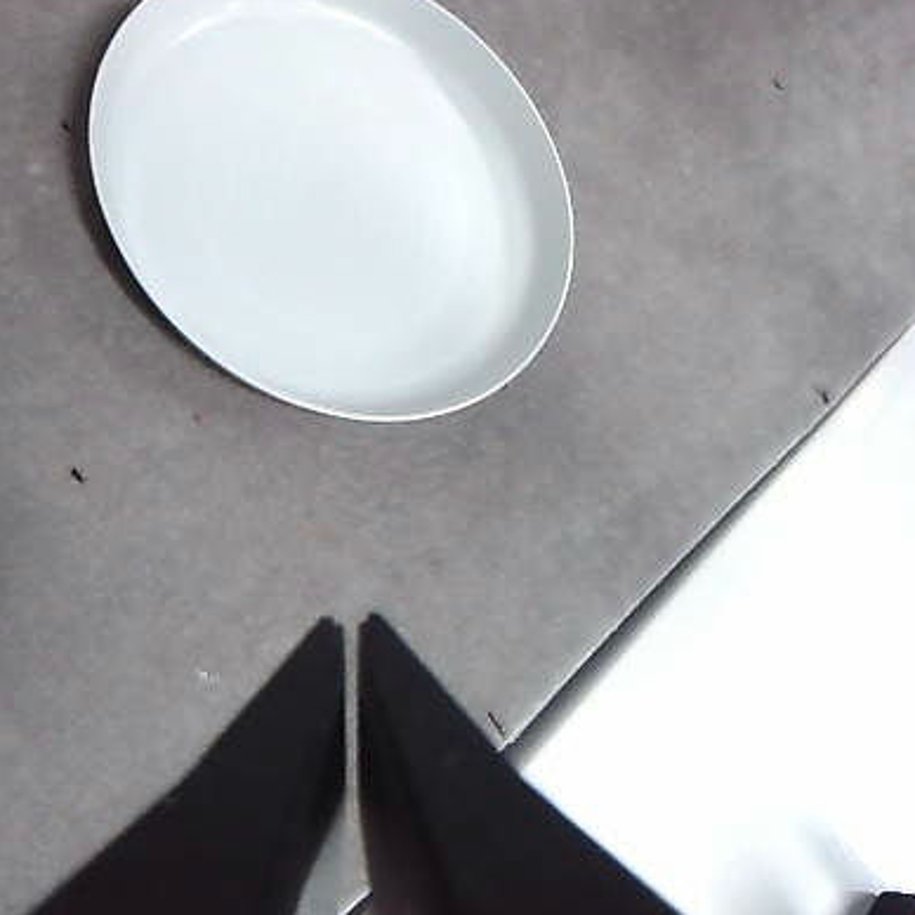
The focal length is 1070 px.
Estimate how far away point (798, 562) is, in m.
0.432
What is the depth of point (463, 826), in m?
0.079
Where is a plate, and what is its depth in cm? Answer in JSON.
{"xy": [328, 175], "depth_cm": 40.0}
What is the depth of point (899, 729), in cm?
42.3
